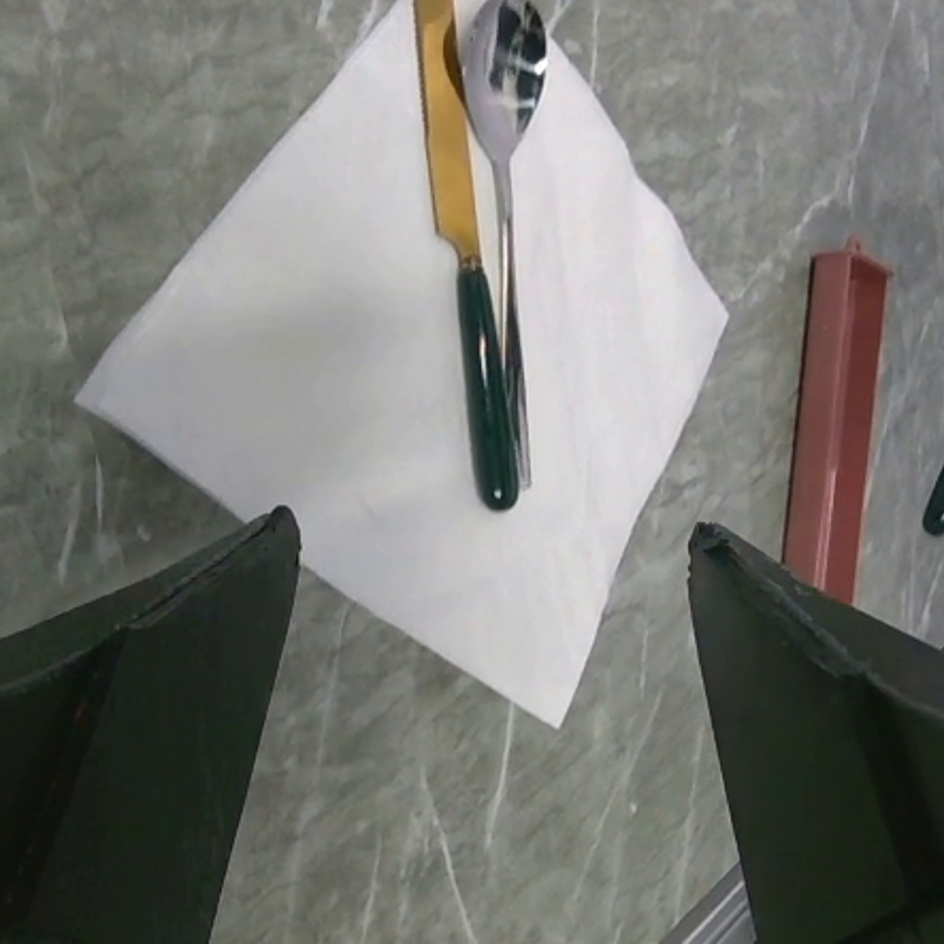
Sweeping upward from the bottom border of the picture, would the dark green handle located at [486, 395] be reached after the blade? no
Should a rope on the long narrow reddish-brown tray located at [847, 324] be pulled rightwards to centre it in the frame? no
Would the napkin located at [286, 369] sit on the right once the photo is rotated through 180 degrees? yes
